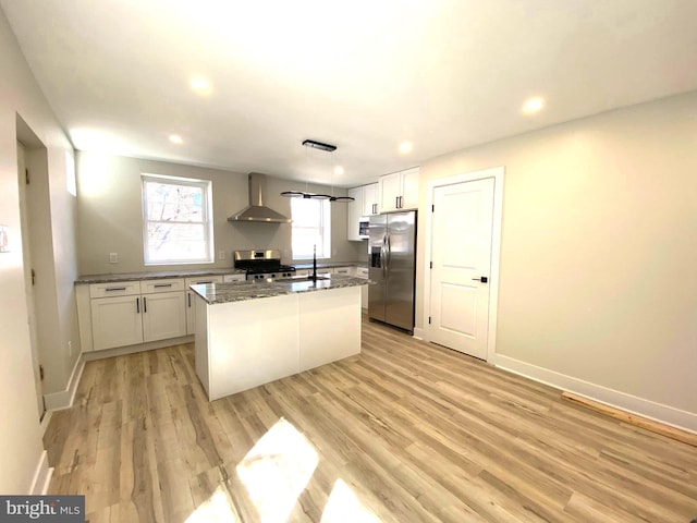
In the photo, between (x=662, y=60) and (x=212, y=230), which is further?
(x=212, y=230)

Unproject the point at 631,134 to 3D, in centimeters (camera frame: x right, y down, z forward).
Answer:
(227, -102, 222)

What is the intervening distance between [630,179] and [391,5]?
2.34 meters

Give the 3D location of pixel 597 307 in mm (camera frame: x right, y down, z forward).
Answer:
(2193, 408, 2439)

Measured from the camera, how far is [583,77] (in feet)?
6.11

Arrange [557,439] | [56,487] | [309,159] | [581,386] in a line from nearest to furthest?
[56,487], [557,439], [581,386], [309,159]

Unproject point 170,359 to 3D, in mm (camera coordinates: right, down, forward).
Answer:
(-2091, 1144, 3250)

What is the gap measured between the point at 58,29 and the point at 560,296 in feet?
13.3

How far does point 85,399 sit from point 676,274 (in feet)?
16.0

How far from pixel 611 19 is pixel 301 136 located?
7.92 ft

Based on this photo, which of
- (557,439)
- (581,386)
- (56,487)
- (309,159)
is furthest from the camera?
(309,159)

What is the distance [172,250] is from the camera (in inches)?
161

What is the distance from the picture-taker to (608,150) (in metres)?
2.33

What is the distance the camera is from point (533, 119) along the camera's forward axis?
248 cm

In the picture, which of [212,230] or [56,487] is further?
[212,230]

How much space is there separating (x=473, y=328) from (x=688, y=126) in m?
2.42

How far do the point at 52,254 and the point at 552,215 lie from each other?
4332 millimetres

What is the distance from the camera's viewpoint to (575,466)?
1.73 m

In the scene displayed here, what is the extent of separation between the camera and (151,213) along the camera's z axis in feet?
12.9

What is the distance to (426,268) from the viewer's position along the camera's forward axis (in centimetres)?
381

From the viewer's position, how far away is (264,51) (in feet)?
5.36

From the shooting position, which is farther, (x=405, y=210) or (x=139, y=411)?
(x=405, y=210)

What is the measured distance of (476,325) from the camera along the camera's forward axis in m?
3.30
